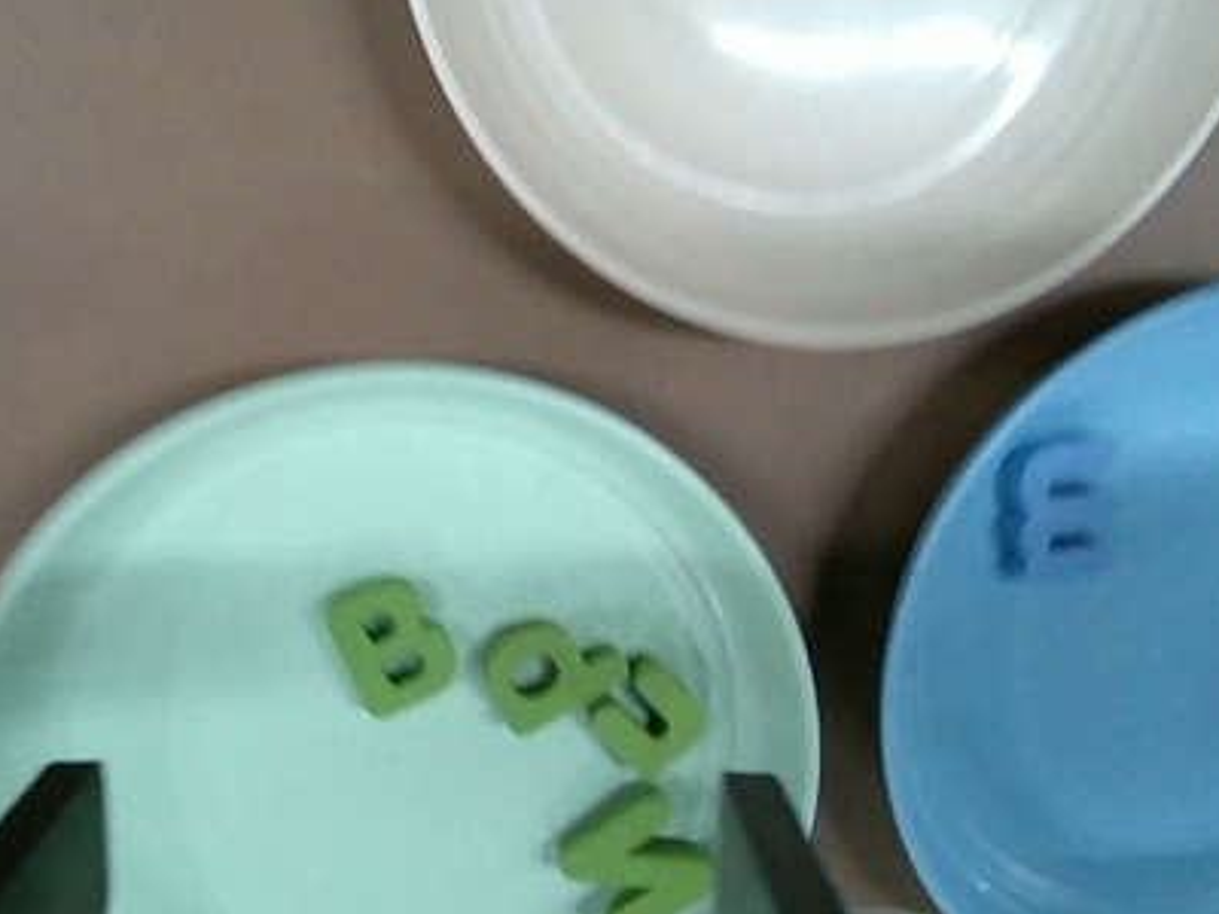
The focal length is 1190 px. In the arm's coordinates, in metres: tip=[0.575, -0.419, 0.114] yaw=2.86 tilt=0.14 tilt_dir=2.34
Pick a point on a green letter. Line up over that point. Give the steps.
Green letter: pixel (400, 656)
Spot straight below the gripper: (385, 593)
Gap right in the image ≈ 0.003 m
Gap up in the image ≈ -0.018 m
Image right, in the arm's axes = (cos(yaw), sin(yaw)) = (cos(2.86), sin(2.86)) = (-0.961, 0.278)
Image up, in the arm's axes = (-sin(yaw), cos(yaw)) = (-0.278, -0.961)
Move = gap right * image right + gap up * image up = 0.003 * (-0.961, 0.278) + (-0.018) * (-0.278, -0.961) = (0.002, 0.018) m
Goal = tip + move = (0.575, -0.419) + (0.002, 0.018) = (0.577, -0.401) m
Distance to move = sqrt(0.002^2 + 0.018^2) = 0.018 m
Already lined up (within 0.02 m)? 0.018 < 0.02, so yes
